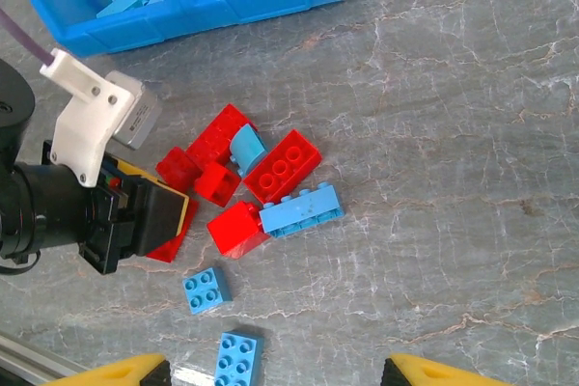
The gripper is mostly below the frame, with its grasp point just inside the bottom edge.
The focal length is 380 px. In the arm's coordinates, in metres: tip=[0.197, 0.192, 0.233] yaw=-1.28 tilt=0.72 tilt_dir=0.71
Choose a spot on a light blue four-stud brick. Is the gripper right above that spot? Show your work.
Light blue four-stud brick: pixel (204, 289)
Spot straight below the gripper: (370, 324)
Error right in the picture ~ -0.137 m
Error up in the picture ~ 0.027 m
Picture right, in the arm's axes = (cos(yaw), sin(yaw)) = (cos(-1.28), sin(-1.28)) = (0.287, -0.958)
Picture up, in the arm's axes = (-sin(yaw), cos(yaw)) = (0.958, 0.287)
Move = error right * picture right + error up * picture up = -0.137 * (0.287, -0.958) + 0.027 * (0.958, 0.287) = (-0.013, 0.139) m
New position = tip + move = (0.197, 0.192) + (-0.013, 0.139) = (0.184, 0.331) m
Distance to move = sqrt((-0.013)**2 + 0.139**2) = 0.140 m
Lined up (within 0.02 m)? 0.140 >= 0.02, so no
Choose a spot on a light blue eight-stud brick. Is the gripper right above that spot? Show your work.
Light blue eight-stud brick: pixel (234, 374)
Spot straight below the gripper: (370, 324)
Error right in the picture ~ -0.106 m
Error up in the picture ~ -0.041 m
Picture right, in the arm's axes = (cos(yaw), sin(yaw)) = (cos(-1.28), sin(-1.28)) = (0.287, -0.958)
Picture up, in the arm's axes = (-sin(yaw), cos(yaw)) = (0.958, 0.287)
Move = error right * picture right + error up * picture up = -0.106 * (0.287, -0.958) + (-0.041) * (0.958, 0.287) = (-0.070, 0.090) m
New position = tip + move = (0.197, 0.192) + (-0.070, 0.090) = (0.127, 0.282) m
Distance to move = sqrt((-0.070)**2 + 0.090**2) = 0.114 m
Lined up (within 0.02 m)? 0.114 >= 0.02, so no
